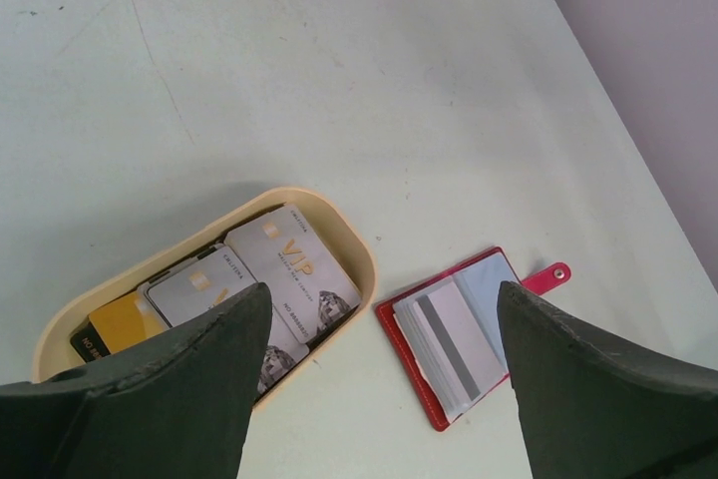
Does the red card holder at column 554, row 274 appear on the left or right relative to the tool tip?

Easy: right.

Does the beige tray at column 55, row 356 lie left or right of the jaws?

The answer is left.

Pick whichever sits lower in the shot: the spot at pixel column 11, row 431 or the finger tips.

The spot at pixel column 11, row 431 is lower in the shot.

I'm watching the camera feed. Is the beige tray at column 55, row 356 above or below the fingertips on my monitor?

The beige tray at column 55, row 356 appears below the fingertips in the frame.

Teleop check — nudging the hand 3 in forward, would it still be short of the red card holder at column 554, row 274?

Yes.

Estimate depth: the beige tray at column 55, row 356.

I'd estimate 8.1 in.

